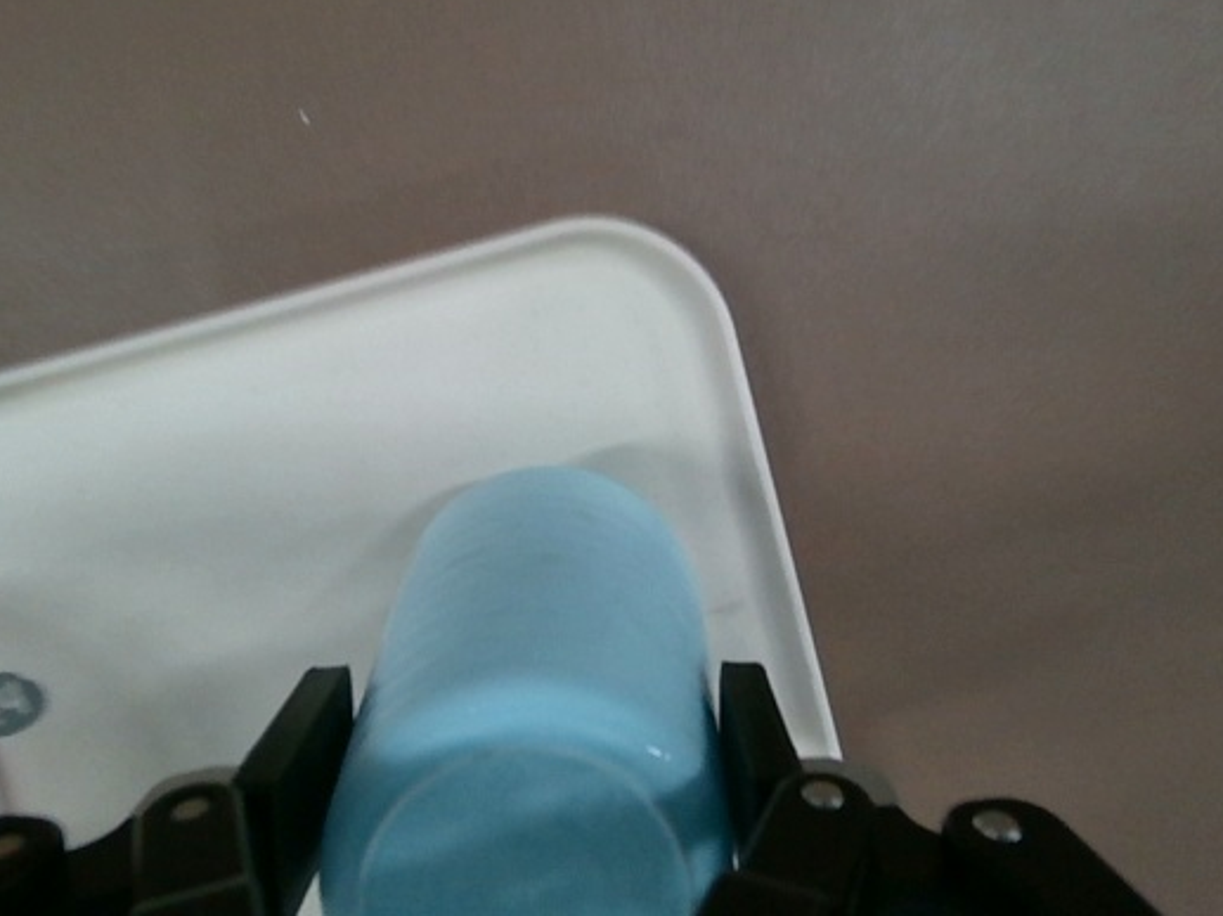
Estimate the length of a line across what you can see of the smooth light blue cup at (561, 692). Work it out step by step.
Physical size: about 5.1 cm
Edges: (367, 692), (706, 692)
Size in the image = 706 - 367 = 339 px
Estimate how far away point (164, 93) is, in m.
0.218
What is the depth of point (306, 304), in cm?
22.0
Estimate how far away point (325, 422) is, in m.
0.222
